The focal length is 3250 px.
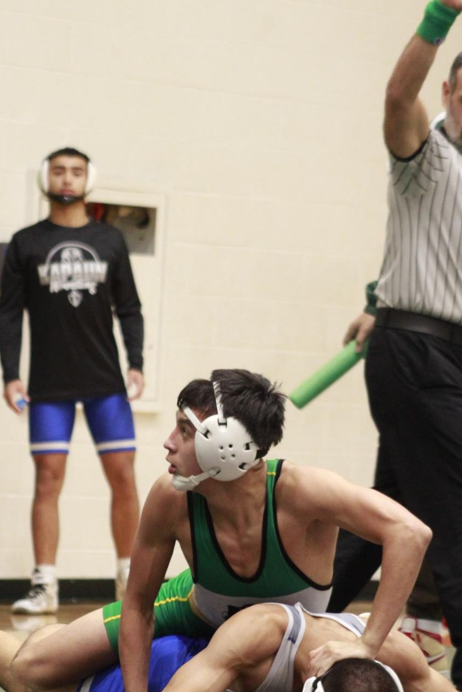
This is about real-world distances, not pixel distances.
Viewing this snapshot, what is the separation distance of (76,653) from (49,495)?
5561mm

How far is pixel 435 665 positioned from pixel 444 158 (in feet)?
6.59

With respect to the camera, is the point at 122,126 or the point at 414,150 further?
the point at 122,126

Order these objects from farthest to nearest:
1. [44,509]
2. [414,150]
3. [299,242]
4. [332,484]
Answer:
[299,242]
[44,509]
[414,150]
[332,484]

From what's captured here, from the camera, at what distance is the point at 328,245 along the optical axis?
52.2 feet

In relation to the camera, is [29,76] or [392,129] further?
[29,76]

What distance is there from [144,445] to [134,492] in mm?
1636

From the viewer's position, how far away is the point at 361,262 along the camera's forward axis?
52.8 feet

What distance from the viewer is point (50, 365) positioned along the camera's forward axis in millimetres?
13108

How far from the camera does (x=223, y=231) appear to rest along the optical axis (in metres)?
15.3

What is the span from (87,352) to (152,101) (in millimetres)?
2061

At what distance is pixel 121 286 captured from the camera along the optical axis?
13.4 metres

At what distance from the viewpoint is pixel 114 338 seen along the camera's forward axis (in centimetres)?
1337

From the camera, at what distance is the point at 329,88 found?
52.2ft

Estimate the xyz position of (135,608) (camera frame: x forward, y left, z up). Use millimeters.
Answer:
(7016, 205, -566)

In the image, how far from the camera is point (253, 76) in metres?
15.5

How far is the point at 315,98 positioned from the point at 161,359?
172cm

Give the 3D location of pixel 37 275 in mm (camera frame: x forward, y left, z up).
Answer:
(13166, 783, 287)

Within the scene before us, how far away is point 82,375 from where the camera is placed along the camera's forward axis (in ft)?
43.1

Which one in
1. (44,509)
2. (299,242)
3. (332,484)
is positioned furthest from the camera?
(299,242)

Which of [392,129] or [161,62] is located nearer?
[392,129]

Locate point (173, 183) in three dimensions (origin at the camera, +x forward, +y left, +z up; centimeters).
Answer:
(1500, 27, 75)

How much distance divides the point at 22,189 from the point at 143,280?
3.18ft
